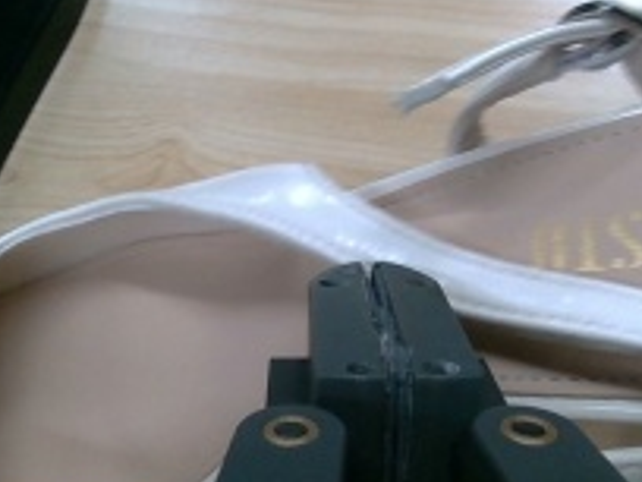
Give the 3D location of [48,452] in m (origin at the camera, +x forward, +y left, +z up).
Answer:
(0.146, 0.060, -0.046)

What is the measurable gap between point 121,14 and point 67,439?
151 mm

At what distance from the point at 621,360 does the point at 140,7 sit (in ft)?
0.643

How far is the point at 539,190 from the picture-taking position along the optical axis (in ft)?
0.520

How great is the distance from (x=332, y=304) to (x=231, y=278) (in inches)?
2.79

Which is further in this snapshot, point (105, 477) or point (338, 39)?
point (338, 39)

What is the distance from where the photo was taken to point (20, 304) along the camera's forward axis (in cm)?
16.8

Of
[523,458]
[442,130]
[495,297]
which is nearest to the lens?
[523,458]

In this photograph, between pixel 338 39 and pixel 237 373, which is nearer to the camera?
pixel 237 373

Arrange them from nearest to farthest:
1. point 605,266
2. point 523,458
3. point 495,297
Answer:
1. point 523,458
2. point 495,297
3. point 605,266

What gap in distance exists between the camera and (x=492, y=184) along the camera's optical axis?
0.540 feet

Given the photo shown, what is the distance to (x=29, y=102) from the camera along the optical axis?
22.2cm

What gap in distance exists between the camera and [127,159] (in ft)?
0.673

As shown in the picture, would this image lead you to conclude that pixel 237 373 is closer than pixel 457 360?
No

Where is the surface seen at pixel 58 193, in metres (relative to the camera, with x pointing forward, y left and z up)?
(0.204, 0.078, 0.014)

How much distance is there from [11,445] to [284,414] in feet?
0.338

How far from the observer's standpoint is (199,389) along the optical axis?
149mm

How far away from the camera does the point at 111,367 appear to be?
0.159 m

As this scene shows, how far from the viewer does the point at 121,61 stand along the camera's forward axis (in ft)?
0.742

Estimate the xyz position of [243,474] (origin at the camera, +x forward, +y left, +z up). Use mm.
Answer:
(63, 7, -22)

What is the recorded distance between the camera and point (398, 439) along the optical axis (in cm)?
7.8

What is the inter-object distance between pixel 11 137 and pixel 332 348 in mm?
171

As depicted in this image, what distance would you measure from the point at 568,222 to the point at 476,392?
8.3cm
